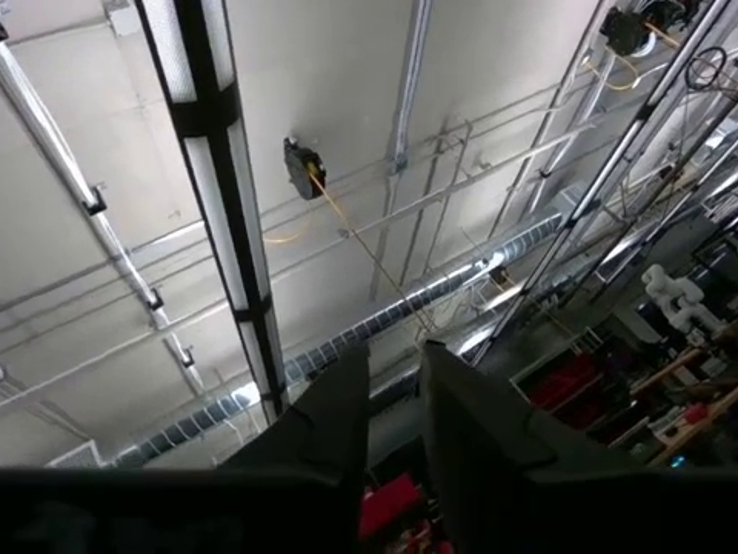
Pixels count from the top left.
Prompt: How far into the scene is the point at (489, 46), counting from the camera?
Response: Around 2.8 m.

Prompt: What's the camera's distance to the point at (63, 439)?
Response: Around 3.4 m.

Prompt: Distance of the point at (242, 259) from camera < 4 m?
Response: Yes.

